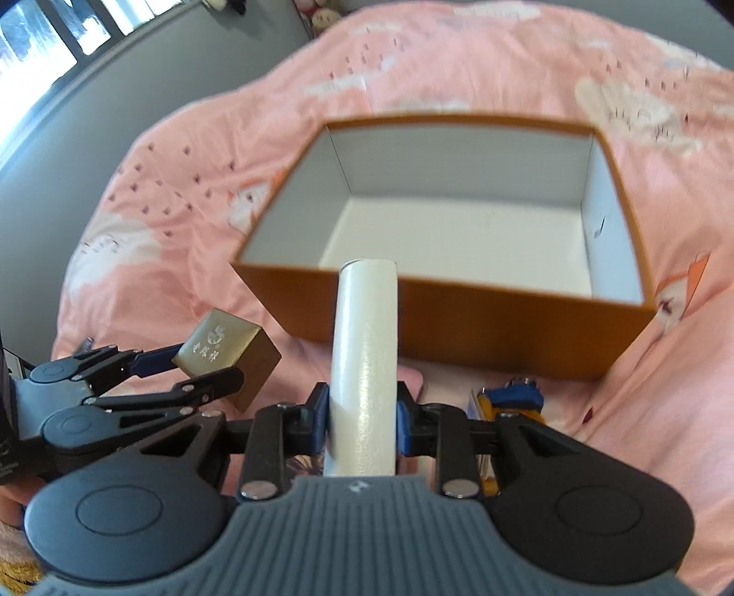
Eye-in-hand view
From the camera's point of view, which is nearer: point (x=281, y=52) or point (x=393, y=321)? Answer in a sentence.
Point (x=393, y=321) is in front.
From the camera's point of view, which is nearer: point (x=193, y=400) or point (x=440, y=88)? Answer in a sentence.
I'd say point (x=193, y=400).
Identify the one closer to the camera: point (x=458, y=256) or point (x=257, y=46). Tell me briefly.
Point (x=458, y=256).
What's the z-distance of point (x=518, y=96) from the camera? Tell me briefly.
Close to 348 millimetres.
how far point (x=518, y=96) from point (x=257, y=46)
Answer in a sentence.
I'd say 1707 millimetres.
